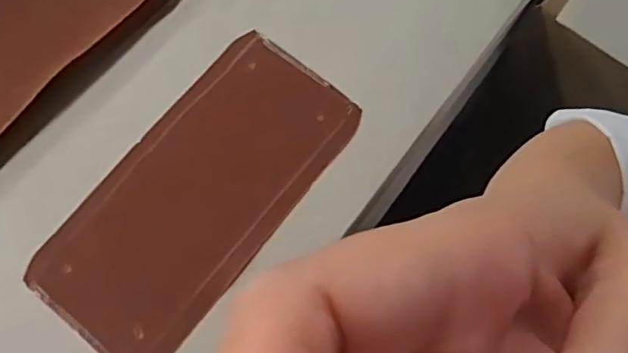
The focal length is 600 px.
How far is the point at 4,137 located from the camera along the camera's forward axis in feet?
1.618

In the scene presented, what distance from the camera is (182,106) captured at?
50.1 centimetres

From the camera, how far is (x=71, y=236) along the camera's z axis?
48.5cm

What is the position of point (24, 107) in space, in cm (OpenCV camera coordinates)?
(-21.9, -5.6, 49.1)

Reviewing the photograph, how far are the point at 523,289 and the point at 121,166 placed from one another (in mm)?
430

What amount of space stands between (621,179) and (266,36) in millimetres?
323

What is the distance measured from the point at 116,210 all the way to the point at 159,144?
5.9 cm

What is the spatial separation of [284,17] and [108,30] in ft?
0.459

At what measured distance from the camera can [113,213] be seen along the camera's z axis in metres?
0.490

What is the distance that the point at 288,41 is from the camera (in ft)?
1.669

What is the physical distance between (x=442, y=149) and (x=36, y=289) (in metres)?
0.372

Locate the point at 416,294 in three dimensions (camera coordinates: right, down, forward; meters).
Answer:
(0.017, 0.019, 0.097)

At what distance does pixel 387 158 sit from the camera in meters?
0.467

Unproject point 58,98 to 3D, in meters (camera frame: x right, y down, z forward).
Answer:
(-0.199, -0.064, 0.501)

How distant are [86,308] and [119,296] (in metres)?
0.023

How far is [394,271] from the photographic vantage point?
0.097 m

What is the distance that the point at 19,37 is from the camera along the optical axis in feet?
1.620

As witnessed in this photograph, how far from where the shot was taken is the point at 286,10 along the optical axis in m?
0.509
